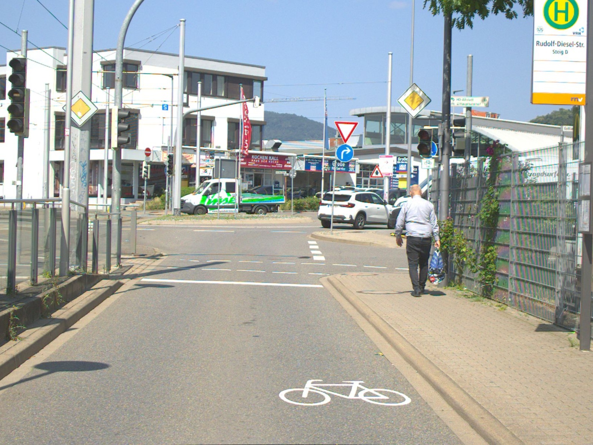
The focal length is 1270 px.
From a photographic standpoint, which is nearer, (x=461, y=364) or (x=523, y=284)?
(x=461, y=364)

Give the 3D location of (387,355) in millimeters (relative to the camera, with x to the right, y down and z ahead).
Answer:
(886, 1286, 12438)

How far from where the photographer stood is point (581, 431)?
8140 millimetres

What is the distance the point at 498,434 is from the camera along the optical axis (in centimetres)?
801

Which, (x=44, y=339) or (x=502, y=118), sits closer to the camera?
(x=44, y=339)

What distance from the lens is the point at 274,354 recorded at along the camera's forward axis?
12.1m

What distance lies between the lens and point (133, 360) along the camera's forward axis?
1169 cm

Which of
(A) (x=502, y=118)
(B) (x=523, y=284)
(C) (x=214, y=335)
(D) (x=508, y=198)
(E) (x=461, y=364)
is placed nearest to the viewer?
(E) (x=461, y=364)

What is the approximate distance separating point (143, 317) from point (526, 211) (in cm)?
525

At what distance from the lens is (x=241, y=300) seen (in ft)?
59.7

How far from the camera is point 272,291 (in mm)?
19935

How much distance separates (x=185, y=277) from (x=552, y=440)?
15132 mm

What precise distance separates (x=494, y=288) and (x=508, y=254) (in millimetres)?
1224

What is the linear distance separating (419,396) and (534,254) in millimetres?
7736

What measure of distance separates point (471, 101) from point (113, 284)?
9848 millimetres

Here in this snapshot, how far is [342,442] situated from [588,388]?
277 centimetres

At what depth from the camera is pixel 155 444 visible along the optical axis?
7.76m

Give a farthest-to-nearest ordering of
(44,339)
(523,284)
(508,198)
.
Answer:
(508,198), (523,284), (44,339)

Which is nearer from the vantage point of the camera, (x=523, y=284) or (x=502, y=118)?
(x=523, y=284)

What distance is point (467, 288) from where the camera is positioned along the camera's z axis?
20175 mm

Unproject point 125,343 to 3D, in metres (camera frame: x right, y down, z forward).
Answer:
(-1.75, 1.23, 13.02)

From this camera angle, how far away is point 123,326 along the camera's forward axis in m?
14.3

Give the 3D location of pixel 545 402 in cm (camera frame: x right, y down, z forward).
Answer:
(179, 129, 918)
